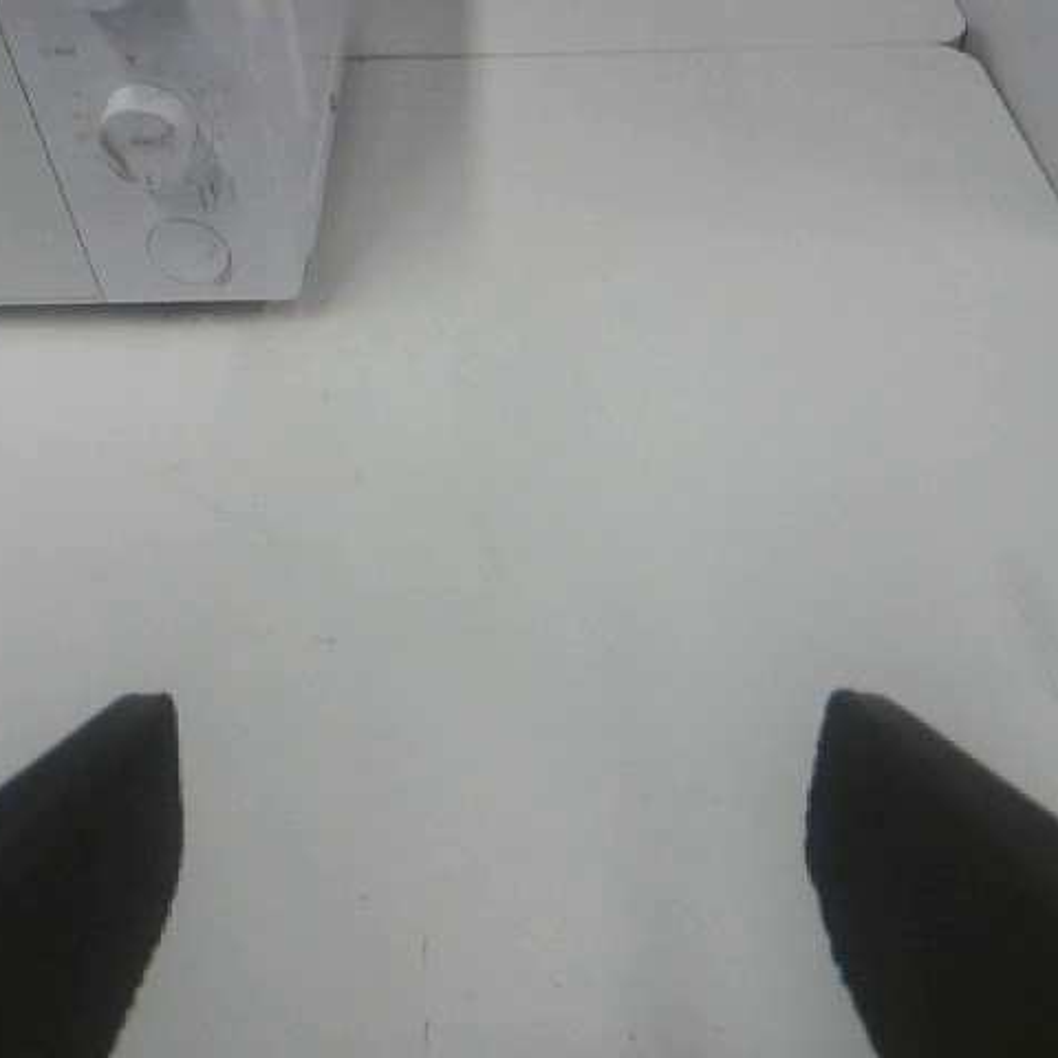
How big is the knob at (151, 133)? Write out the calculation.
True span ≈ 3.9 cm
Opposite edges: (128, 179), (172, 92)
Span in the image = √((172 - 128)² + (179 - 92)²) = 97 px
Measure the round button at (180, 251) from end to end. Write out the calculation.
True span ≈ 3.5 cm
Opposite edges: (148, 251), (228, 251)
Span in the image = 228 - 148 = 80 px
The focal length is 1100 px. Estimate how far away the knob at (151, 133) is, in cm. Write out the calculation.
Depth = focal length · true span / span in the image = 1100 · 3.9 / 97 = 44.2 cm
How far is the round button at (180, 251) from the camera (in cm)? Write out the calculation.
Depth = focal length · true span / span in the image = 1100 · 3.5 / 80 = 48.1 cm
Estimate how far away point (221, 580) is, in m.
0.439
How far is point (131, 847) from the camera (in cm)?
10.5
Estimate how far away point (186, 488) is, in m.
0.471
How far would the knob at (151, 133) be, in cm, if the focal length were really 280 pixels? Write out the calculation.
Depth = focal length · true span / span in the image = 280 · 3.9 / 97 = 11.3 cm
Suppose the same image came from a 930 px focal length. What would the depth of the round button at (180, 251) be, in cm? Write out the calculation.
Depth = focal length · true span / span in the image = 930 · 3.5 / 80 = 40.7 cm
